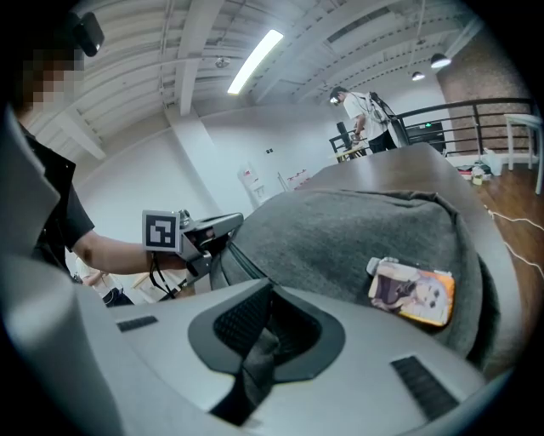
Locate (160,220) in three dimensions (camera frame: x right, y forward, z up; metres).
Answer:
(-0.178, 0.166, -0.008)

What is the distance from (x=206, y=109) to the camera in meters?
2.090

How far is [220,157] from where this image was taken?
87.64 inches

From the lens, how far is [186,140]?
1856 millimetres

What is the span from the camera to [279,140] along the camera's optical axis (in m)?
3.231

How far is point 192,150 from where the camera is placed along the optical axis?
1.934 meters

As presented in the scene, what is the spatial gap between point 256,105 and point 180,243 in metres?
3.963

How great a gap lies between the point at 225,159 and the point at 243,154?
446 mm

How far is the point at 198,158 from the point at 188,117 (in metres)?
0.905

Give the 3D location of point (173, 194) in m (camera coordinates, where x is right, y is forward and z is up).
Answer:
(-1.807, 2.005, 0.399)

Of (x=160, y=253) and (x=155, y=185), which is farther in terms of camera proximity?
(x=155, y=185)

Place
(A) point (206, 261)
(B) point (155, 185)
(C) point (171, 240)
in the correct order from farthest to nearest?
(B) point (155, 185) → (A) point (206, 261) → (C) point (171, 240)

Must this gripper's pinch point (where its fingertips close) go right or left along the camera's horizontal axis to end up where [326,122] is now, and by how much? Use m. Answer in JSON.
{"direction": "right", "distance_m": 2.319}

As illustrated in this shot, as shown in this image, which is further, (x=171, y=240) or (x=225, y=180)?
(x=225, y=180)

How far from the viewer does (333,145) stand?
2.399 meters

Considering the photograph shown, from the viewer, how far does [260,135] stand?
2.922 m

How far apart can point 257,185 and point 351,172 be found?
2.099 meters

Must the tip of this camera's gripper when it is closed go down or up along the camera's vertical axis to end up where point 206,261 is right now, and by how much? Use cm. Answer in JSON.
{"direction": "down", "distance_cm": 3.9}

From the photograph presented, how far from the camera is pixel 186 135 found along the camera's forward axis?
72.57 inches

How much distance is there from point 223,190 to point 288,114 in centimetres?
322.7

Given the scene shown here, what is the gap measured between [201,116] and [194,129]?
19.56 inches

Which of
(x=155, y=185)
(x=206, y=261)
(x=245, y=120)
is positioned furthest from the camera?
(x=245, y=120)

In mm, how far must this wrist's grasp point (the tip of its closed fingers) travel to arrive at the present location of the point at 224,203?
2422

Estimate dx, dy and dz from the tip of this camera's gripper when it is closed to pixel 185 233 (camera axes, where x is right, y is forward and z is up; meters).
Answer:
(-0.150, 0.100, 0.021)

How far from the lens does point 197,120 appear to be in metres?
1.902

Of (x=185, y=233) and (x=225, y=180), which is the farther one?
(x=225, y=180)

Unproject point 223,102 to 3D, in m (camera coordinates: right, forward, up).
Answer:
(-1.114, 2.248, 2.602)
